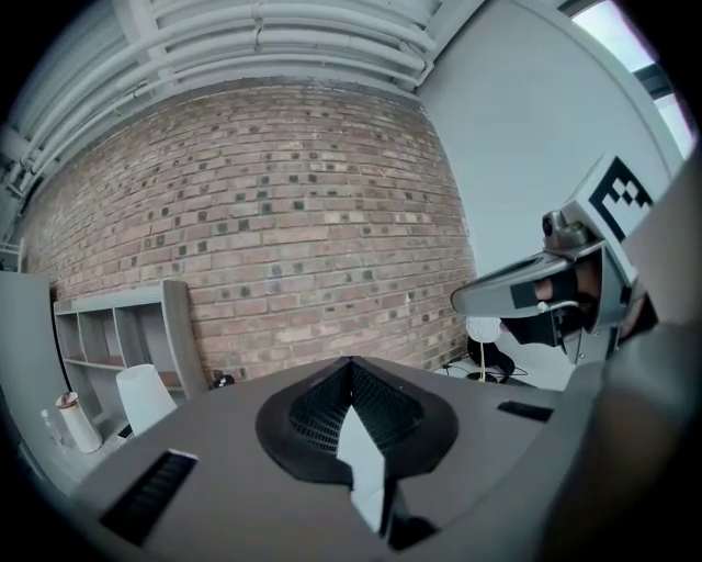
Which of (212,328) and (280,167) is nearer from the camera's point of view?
(212,328)

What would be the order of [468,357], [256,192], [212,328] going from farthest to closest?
[468,357], [256,192], [212,328]

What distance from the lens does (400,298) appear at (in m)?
0.678

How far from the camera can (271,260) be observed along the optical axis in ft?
1.761

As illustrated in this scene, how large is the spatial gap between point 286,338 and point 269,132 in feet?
2.842

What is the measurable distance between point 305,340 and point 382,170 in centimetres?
80.3

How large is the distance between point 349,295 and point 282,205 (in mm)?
417

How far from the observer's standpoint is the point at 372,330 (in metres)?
0.631

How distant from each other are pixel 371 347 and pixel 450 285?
1.667ft

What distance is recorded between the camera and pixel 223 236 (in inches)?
19.27

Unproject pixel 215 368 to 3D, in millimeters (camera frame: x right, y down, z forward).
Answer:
(-482, 319, 451)

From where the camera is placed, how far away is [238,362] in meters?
0.479

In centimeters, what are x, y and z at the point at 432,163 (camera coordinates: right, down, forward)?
(48.4, -68.7, 80.5)

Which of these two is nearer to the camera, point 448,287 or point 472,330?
point 472,330

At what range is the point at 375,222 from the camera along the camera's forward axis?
66.2cm

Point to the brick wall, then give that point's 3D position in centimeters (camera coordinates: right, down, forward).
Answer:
(274, 220), at (-27.2, -21.1, 54.5)

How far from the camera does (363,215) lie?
2.124 ft

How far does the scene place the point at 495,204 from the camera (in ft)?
2.206
